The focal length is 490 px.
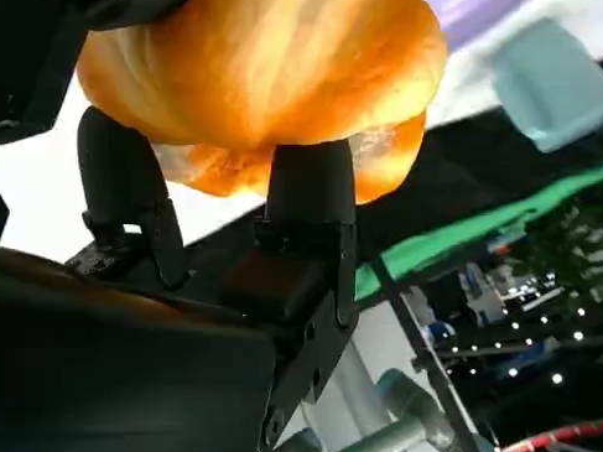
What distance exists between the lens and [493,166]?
0.90m

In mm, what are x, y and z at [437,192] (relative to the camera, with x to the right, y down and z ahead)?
(245, -61, 884)

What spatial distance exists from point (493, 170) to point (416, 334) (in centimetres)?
33.1

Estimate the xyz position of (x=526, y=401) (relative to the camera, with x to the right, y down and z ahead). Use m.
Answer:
(2.186, 1.711, 4.811)

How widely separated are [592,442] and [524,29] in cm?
512.4

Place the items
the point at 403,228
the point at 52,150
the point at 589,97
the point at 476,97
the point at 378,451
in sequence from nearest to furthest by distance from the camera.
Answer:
the point at 52,150 → the point at 589,97 → the point at 476,97 → the point at 403,228 → the point at 378,451

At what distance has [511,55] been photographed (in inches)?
17.43

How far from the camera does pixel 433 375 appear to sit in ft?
2.66

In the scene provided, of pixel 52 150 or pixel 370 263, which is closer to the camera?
pixel 52 150

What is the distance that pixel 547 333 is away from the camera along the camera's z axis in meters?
4.67

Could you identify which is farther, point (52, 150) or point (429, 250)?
point (429, 250)

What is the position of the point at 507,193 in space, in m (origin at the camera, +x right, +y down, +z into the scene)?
(0.373, -0.059, 0.894)

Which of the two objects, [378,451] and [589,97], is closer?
[589,97]

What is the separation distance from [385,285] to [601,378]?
457.6 centimetres

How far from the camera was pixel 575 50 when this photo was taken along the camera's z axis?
42.4cm

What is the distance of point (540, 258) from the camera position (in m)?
3.96

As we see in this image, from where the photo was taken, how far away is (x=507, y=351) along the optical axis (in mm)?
4883

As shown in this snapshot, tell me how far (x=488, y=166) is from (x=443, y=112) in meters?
0.37

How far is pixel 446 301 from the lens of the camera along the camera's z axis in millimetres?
4152

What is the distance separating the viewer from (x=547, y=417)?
4717 millimetres

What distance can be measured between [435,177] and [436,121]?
301mm

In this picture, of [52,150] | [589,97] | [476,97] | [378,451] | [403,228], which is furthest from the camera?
[378,451]

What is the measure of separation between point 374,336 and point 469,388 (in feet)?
12.26
